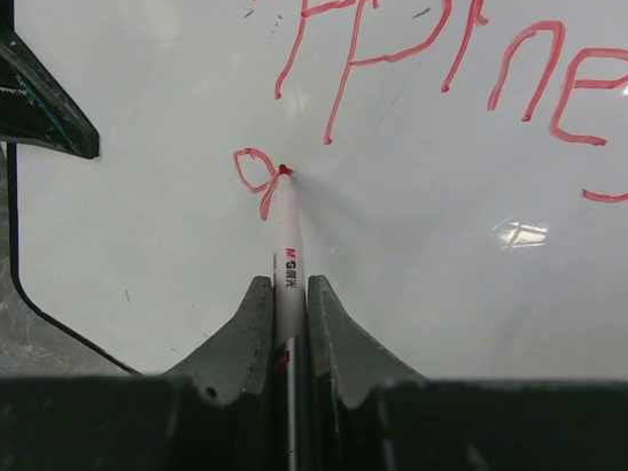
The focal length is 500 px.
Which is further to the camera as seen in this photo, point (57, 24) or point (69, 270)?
point (69, 270)

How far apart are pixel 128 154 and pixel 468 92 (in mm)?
144

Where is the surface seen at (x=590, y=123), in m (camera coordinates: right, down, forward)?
(0.080, -0.032, 0.144)

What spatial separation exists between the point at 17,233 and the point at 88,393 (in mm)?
283

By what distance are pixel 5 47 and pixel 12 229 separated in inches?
4.43

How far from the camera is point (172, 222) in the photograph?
0.736 ft

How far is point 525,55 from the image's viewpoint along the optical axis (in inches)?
5.57

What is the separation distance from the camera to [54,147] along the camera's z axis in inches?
8.57

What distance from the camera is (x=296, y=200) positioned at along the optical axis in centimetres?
19.3

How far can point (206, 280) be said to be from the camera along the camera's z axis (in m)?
0.235

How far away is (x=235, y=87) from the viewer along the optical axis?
180mm

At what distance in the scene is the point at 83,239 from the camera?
0.254 meters

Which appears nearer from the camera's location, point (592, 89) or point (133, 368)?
point (592, 89)

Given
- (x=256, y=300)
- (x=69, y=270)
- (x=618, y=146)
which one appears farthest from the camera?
(x=69, y=270)

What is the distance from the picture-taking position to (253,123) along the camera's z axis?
18.4 centimetres

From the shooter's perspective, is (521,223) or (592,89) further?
(521,223)

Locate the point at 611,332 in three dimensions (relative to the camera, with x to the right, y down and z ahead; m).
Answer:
(0.102, 0.033, 0.172)

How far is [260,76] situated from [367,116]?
0.041 meters

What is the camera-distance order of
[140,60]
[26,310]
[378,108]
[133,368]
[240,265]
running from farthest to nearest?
1. [26,310]
2. [133,368]
3. [240,265]
4. [140,60]
5. [378,108]

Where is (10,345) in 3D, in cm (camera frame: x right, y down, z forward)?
(-20.3, 7.3, 32.5)

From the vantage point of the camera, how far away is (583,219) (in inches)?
6.19

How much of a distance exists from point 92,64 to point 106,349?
0.562 ft

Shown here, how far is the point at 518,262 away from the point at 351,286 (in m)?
0.064
